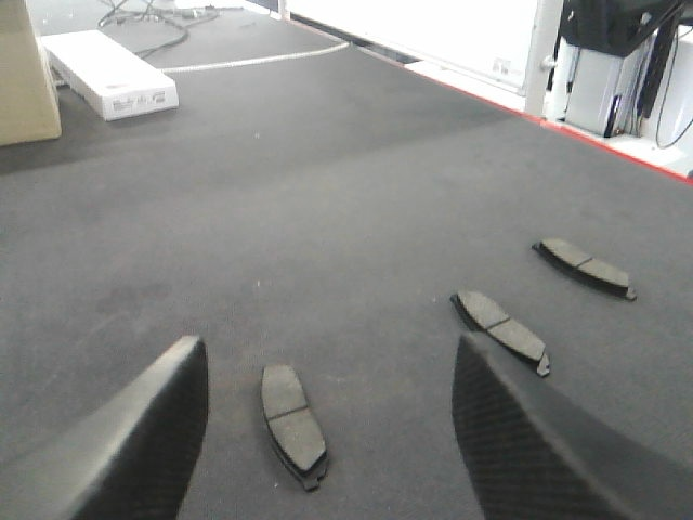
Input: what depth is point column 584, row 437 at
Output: Point column 584, row 437 sits about 8.3 centimeters away.
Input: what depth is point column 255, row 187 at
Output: Point column 255, row 187 sits about 74.4 centimeters away.
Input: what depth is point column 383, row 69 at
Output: Point column 383, row 69 sits about 126.2 centimeters away.
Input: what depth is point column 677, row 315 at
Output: Point column 677, row 315 sits about 51.2 centimeters away.
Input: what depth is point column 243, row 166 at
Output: Point column 243, row 166 sits about 80.6 centimeters away.
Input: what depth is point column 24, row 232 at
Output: Point column 24, row 232 sits about 64.6 centimeters away.
